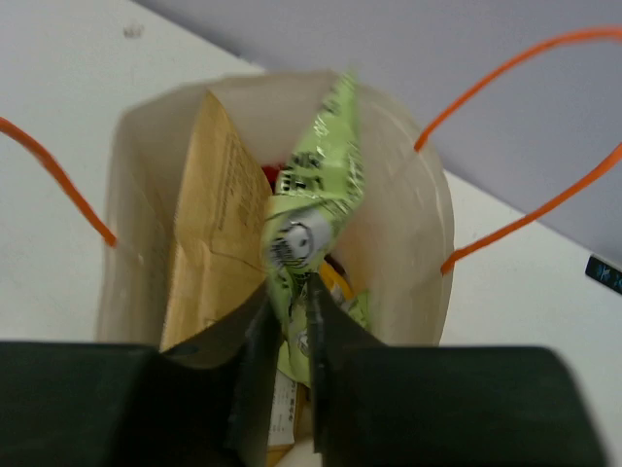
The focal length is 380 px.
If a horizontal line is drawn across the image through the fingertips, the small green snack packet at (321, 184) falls above it.
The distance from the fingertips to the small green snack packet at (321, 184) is 4.4cm.
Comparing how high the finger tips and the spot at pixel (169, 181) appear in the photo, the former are lower.
